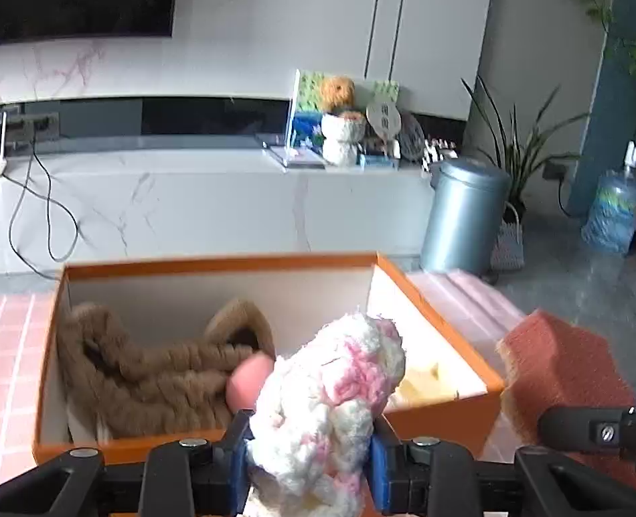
### For this image, is the camera closer to the spot at pixel <57, 365> or not, when compared with the spot at pixel <154, 190>? Answer yes or no.
Yes.

### Is the spot at pixel <398, 46> more in the foreground than the spot at pixel <15, 345>? Answer yes or no.
No.

### the spot at pixel <71, 270> further from lens than the spot at pixel <227, 69>
Answer yes or no.
No.

### How far is the spot at pixel <349, 63> from where the picture was taken? Use feet.
5.5

### The spot at pixel <57, 365> and the spot at pixel <227, 69>: distance? Use feet.
4.7

